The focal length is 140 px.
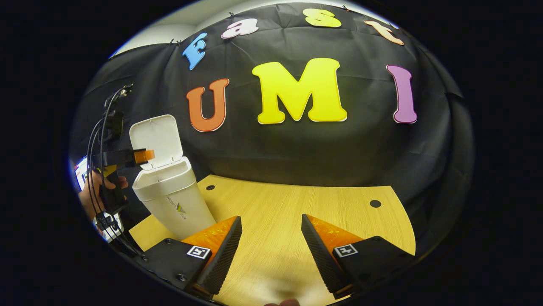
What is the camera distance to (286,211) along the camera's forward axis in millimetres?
491

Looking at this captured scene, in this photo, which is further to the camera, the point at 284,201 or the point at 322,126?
the point at 284,201

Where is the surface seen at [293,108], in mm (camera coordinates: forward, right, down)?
(502, 86, -198)

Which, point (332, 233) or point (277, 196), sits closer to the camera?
point (332, 233)

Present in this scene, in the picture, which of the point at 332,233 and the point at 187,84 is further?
the point at 187,84

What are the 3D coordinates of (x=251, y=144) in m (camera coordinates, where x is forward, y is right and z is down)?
(0.619, -0.092, -0.042)

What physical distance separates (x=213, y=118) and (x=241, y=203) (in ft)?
1.59

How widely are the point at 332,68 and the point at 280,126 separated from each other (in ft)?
1.18

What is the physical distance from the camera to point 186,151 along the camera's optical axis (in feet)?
2.49

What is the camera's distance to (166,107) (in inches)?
26.73

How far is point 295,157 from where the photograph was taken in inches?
22.81

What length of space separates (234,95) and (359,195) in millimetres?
786

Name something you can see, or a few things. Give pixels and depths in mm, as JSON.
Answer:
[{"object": "white bin", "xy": [169, 199], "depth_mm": 269}, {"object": "worktop", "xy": [297, 212], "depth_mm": 480}]

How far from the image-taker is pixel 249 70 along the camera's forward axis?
0.51 metres

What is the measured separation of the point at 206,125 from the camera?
25.69 inches

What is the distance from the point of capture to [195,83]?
59.1cm

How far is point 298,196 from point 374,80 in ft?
2.19

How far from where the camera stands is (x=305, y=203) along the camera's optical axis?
52.5 cm
